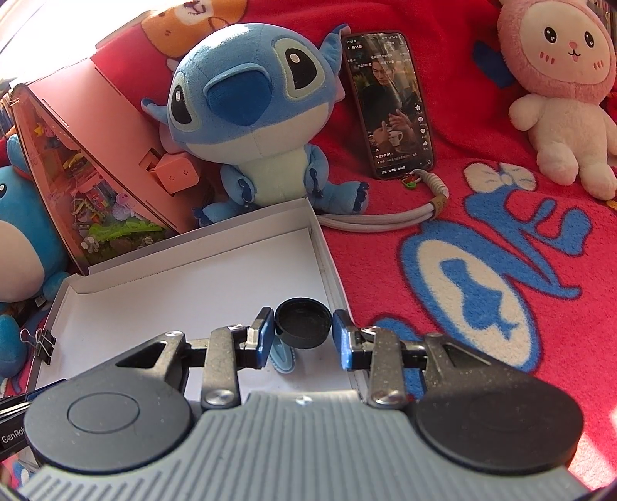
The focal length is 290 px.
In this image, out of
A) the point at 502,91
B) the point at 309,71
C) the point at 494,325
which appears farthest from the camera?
the point at 502,91

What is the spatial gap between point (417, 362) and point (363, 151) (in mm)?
254

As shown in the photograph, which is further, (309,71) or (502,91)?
(502,91)

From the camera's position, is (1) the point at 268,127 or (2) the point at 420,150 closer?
(1) the point at 268,127

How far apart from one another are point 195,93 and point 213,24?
5.05 inches

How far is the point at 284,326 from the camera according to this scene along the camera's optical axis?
0.442ft

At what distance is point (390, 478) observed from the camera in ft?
0.111

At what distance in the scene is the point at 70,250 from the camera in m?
0.259

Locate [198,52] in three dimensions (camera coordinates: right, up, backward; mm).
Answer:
(-82, 148, -172)

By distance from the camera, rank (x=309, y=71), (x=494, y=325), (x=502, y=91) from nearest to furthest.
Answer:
(x=494, y=325)
(x=309, y=71)
(x=502, y=91)

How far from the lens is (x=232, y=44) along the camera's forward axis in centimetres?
16.5

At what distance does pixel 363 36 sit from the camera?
9.45 inches

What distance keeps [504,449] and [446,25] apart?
369 mm

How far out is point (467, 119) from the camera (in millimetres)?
281

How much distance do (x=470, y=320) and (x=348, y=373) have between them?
0.089 m

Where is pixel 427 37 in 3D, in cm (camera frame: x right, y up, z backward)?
(13.5, 23.1, -23.5)

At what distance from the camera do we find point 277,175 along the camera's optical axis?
237 millimetres

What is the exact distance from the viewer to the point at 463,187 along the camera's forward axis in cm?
25.5

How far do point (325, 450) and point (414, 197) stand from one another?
0.259 meters

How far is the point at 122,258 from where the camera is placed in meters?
0.248

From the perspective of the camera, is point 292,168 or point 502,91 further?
point 502,91

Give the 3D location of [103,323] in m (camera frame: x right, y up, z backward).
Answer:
(-0.202, -0.078, -0.228)

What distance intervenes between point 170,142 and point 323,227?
176 mm
